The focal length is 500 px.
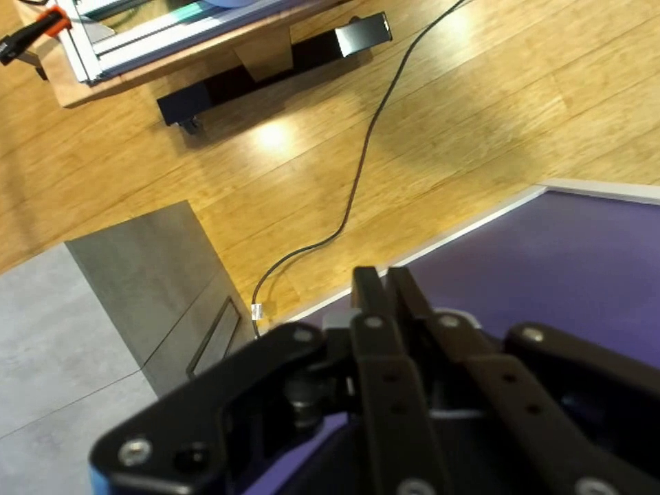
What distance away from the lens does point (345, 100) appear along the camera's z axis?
142.4cm

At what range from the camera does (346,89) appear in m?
1.419

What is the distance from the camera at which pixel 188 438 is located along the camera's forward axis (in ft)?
0.284

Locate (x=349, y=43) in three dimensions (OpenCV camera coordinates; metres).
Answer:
(0.048, -0.517, 1.288)

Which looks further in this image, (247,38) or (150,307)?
(150,307)

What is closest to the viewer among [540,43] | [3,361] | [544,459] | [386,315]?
[544,459]

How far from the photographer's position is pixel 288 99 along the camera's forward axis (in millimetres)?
1416

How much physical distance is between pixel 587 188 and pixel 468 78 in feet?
1.442

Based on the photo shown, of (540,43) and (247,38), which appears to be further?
(540,43)

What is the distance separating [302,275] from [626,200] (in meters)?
0.831

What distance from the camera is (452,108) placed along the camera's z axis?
56.81 inches

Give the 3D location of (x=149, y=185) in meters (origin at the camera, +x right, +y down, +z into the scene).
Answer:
(-0.531, -0.181, 1.447)

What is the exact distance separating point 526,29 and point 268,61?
2.504 ft

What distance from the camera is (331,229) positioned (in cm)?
149.0

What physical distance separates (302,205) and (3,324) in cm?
88.6

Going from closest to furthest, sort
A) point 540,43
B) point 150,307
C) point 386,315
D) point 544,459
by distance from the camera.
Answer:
point 544,459, point 386,315, point 150,307, point 540,43

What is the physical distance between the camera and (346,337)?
130 millimetres

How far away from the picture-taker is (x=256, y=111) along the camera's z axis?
141.8 cm

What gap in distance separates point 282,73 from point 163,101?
0.325 metres

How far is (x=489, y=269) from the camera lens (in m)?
1.088

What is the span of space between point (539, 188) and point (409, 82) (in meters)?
0.459

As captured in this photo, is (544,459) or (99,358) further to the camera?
(99,358)

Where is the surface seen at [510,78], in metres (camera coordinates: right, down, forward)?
(0.494, -0.465, 1.435)
